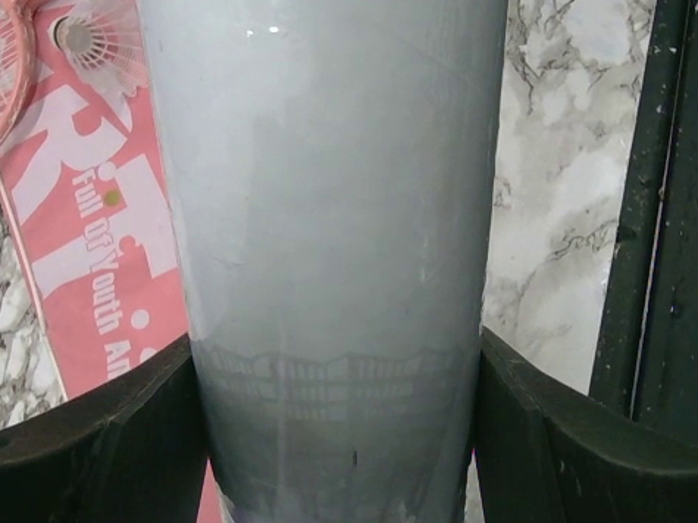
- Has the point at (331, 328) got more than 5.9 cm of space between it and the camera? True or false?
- true
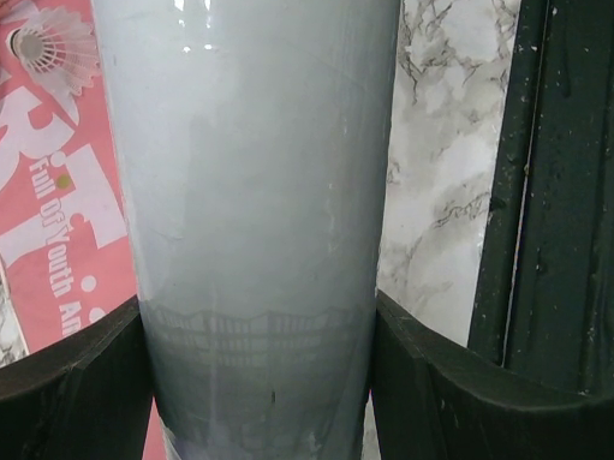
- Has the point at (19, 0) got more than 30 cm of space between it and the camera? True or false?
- true
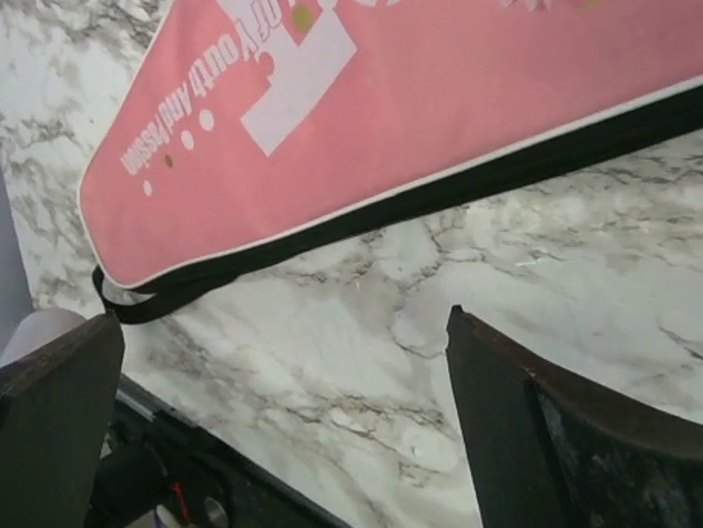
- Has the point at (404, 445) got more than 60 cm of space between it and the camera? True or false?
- false
